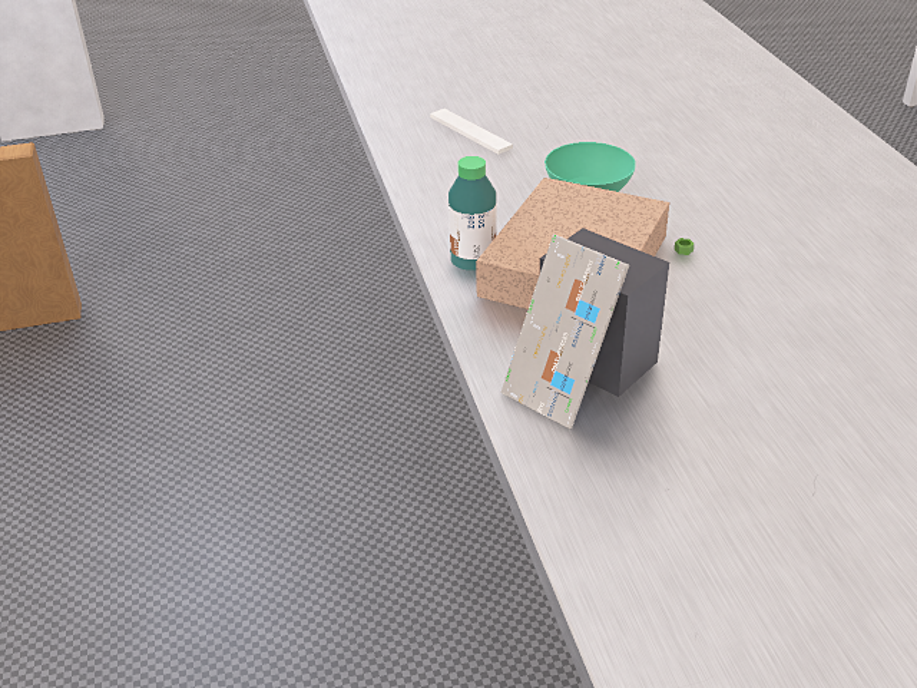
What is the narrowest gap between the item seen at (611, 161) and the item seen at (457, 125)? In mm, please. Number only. 102
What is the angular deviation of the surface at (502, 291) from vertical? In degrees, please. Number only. 0
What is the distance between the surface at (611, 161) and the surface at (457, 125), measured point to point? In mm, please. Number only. 245
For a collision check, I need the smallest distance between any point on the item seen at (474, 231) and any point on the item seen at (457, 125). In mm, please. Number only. 229
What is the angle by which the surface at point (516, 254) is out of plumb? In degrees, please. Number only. 90
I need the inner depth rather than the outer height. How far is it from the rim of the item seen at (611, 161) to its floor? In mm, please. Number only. 37
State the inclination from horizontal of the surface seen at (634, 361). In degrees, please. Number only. 90
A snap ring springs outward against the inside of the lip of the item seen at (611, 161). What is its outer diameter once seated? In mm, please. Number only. 108
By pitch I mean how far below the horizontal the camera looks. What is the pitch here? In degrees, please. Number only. 38
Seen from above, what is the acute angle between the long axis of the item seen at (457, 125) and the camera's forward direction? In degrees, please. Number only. 38
